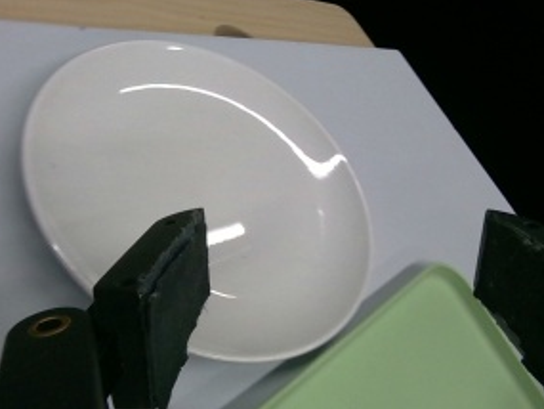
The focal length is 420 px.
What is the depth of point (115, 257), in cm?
19.0
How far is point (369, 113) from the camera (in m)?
0.407
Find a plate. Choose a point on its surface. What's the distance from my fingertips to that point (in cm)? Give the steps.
Where the fingertips would meet: at (342, 238), depth ≈ 11.4 cm
Plate: at (165, 132), depth ≈ 24.3 cm
Forward = object depth - fingertip depth = 24.3 - 11.4 = 12.9 cm
Right of the fingertips ≈ -9.3 cm
Down from the fingertips ≈ -5.3 cm
Total distance = sqrt(forward^2 + right^2 + down^2) = sqrt(12.9^2 + (-9.3)^2 + (-5.3)^2) = 16.8 cm
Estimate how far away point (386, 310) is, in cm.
27.1
